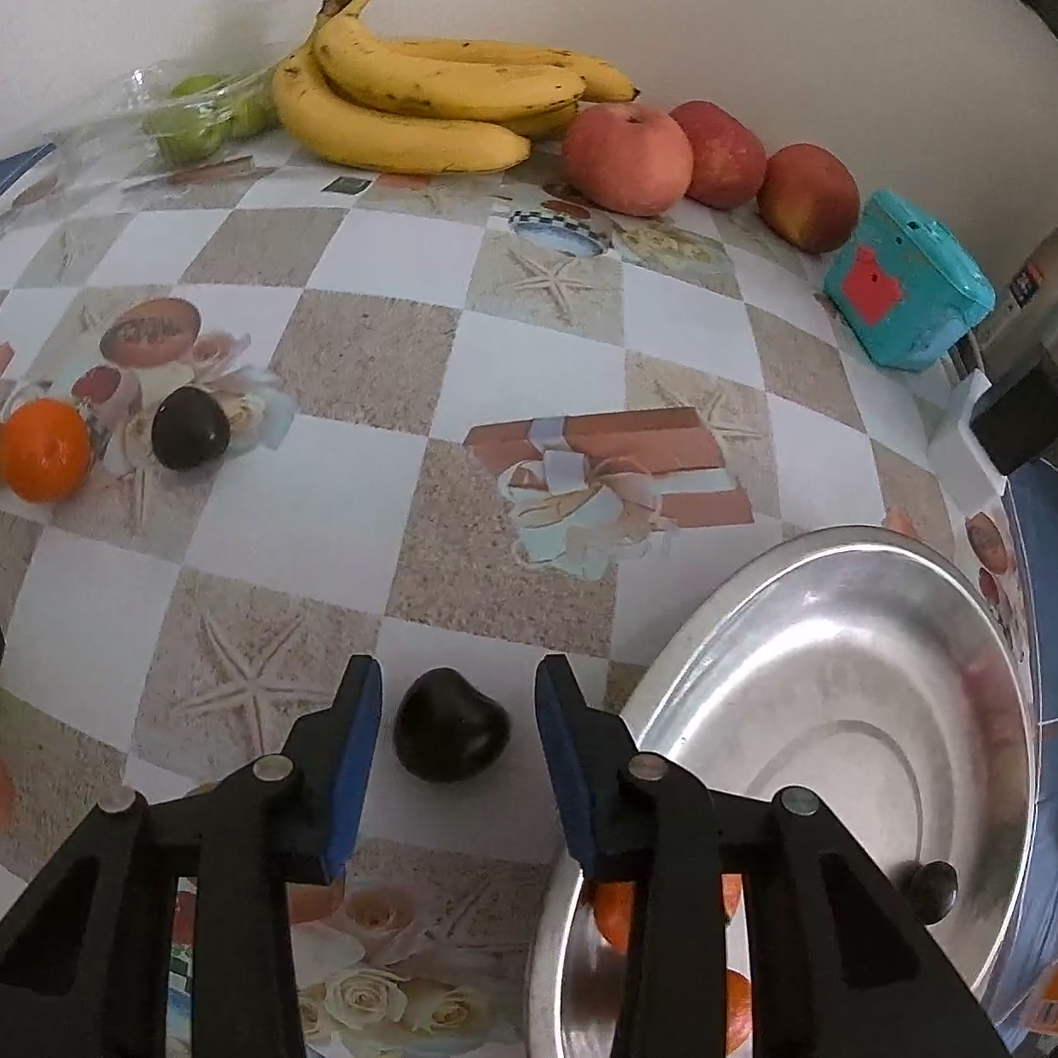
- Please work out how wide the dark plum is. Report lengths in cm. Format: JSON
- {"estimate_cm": 2.7}
